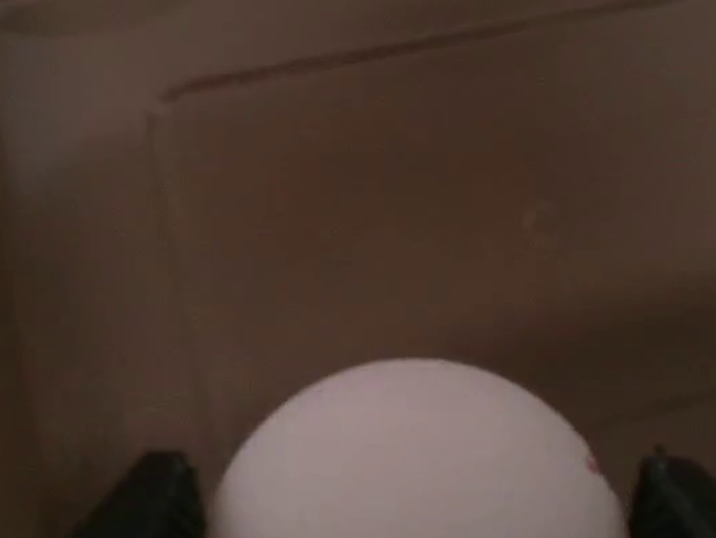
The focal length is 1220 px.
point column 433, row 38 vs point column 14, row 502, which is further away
Point column 433, row 38
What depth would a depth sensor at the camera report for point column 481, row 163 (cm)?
Around 27.8 centimetres
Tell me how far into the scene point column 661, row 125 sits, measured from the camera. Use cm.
Around 28.9 centimetres
